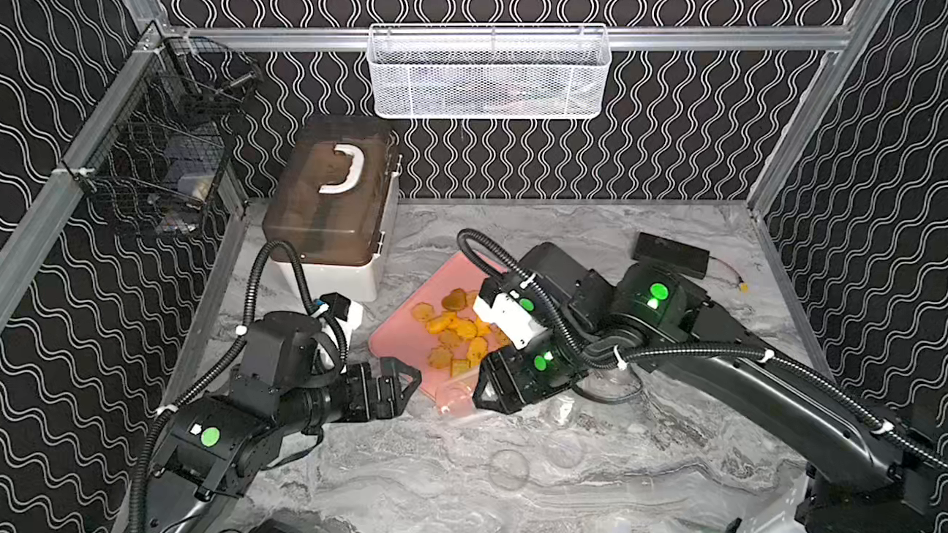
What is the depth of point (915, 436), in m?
0.424
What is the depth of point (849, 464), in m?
0.417
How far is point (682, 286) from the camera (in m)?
0.462
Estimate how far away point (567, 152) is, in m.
1.173
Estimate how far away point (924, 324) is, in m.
0.799
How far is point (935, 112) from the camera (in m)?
0.780
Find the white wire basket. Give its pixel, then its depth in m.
(466, 65), 0.608 m
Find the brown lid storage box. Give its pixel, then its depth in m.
(330, 202), 1.087 m
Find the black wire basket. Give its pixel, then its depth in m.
(155, 150), 0.956 m
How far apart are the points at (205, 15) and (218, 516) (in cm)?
82.1
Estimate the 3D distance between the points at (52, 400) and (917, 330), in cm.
121.4
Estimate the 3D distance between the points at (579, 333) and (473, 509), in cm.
48.8
